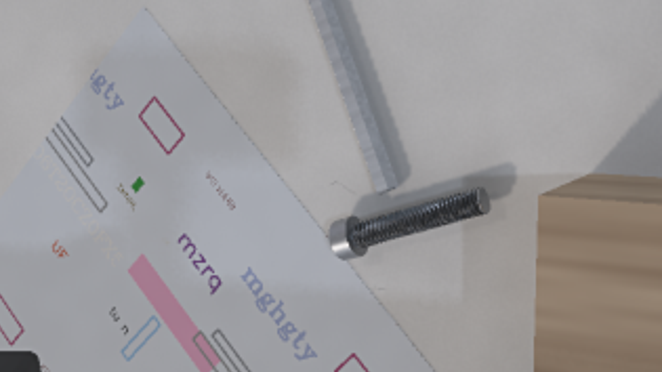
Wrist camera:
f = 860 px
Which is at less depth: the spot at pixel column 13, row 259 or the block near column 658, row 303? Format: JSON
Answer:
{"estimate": "block near column 658, row 303"}
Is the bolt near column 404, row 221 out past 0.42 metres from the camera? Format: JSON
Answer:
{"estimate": false}
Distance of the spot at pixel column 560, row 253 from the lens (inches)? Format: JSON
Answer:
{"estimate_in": 5.4}
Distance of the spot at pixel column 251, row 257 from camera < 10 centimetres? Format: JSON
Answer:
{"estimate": false}
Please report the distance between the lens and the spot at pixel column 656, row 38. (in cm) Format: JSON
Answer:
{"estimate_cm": 15.8}
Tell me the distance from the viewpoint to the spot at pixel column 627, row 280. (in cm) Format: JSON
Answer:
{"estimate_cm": 13.1}
